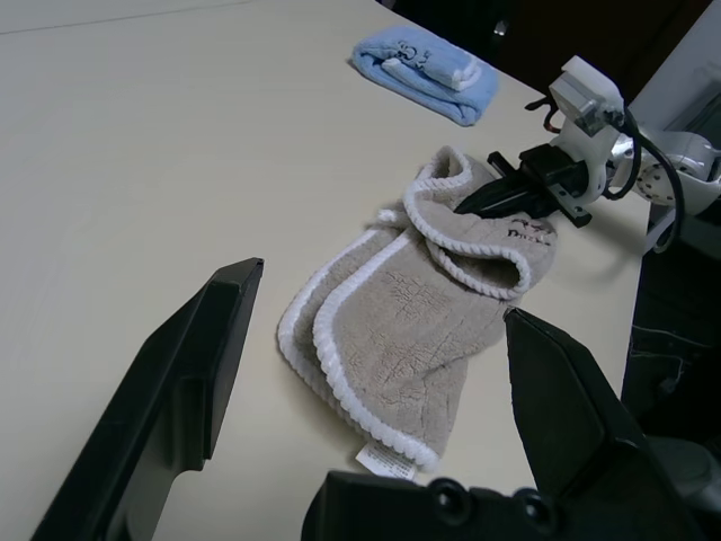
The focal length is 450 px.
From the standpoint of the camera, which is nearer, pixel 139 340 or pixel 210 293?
pixel 210 293

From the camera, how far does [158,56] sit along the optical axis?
0.47m

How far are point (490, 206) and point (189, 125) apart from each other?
274 millimetres

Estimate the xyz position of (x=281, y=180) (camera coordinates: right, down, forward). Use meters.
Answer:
(-0.066, -0.077, 0.372)

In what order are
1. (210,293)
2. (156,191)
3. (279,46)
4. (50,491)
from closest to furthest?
(210,293)
(50,491)
(156,191)
(279,46)

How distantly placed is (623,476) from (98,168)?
1.204ft

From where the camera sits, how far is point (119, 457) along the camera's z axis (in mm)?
62

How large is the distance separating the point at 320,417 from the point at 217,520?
68 mm

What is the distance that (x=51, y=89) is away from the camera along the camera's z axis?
385 mm

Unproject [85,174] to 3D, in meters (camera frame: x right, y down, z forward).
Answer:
(-0.201, -0.073, 0.323)

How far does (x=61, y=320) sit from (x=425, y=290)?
220 mm

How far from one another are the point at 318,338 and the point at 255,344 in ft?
0.17

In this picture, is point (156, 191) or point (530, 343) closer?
point (530, 343)

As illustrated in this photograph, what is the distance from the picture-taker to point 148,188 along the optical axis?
32.7 centimetres

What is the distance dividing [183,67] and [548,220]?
406mm

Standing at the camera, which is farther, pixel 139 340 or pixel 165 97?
pixel 165 97

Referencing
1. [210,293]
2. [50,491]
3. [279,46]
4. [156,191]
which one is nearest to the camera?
[210,293]

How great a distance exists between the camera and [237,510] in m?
0.20

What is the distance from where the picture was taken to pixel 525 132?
568 millimetres

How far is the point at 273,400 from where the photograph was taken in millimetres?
239

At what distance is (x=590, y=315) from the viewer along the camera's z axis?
360 millimetres

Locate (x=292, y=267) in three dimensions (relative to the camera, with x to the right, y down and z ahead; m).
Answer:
(-0.047, -0.004, 0.308)

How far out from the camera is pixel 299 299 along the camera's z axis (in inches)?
11.23
